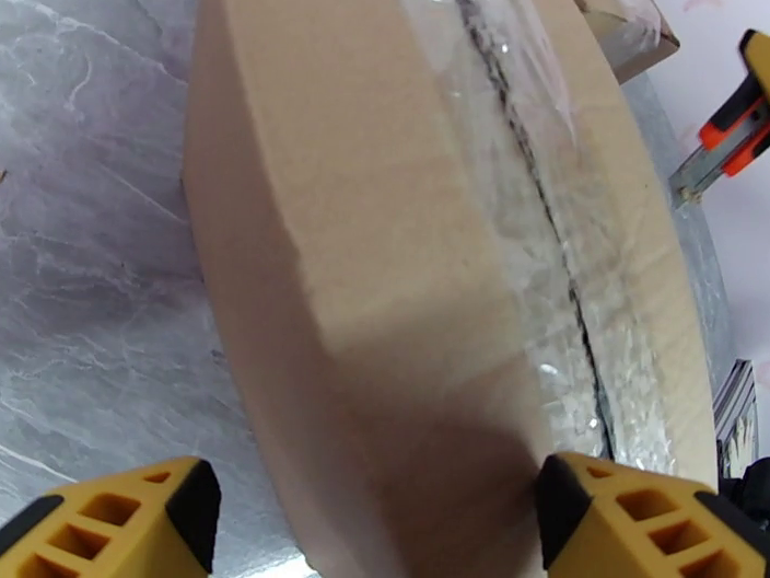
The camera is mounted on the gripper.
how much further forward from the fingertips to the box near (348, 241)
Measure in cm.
2.0 centimetres

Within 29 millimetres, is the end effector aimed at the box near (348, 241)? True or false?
false

